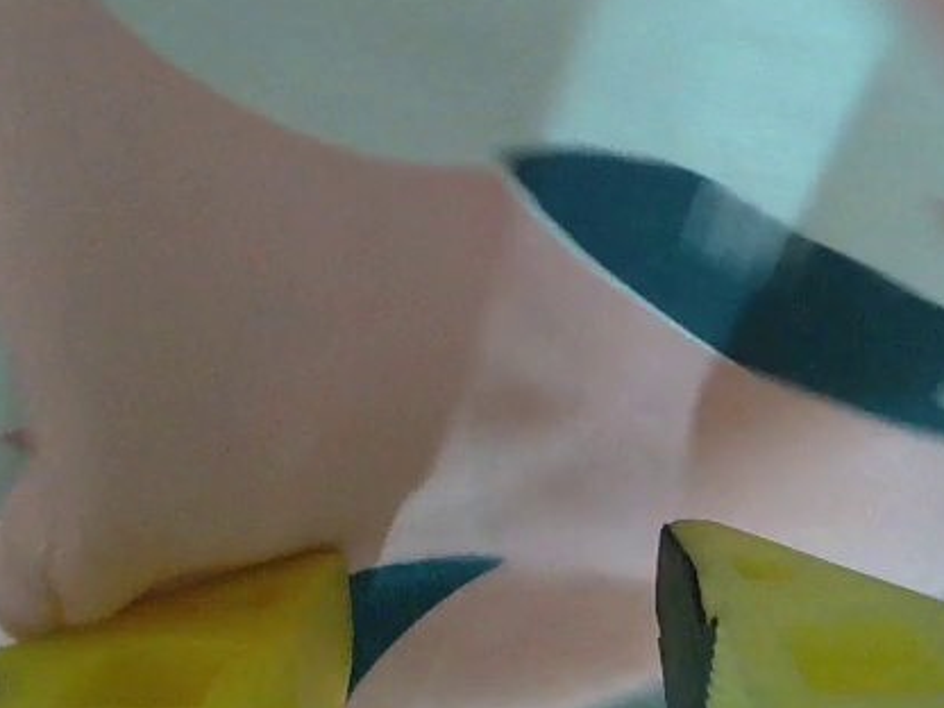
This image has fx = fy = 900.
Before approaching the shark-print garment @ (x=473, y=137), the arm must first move 0 cm to the left and 4 cm up.
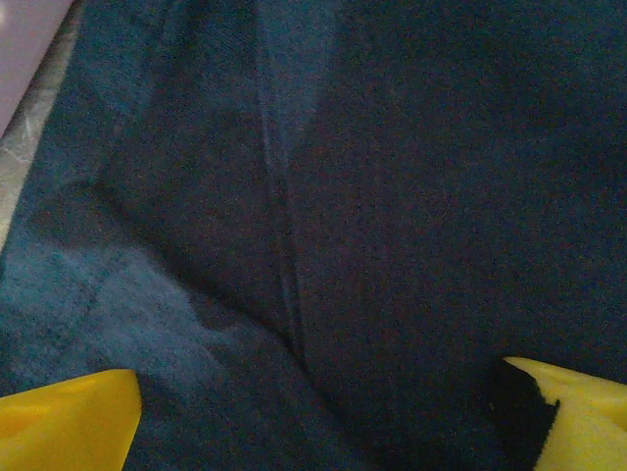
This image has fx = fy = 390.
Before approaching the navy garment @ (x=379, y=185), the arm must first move 2 cm to the right and 4 cm up.
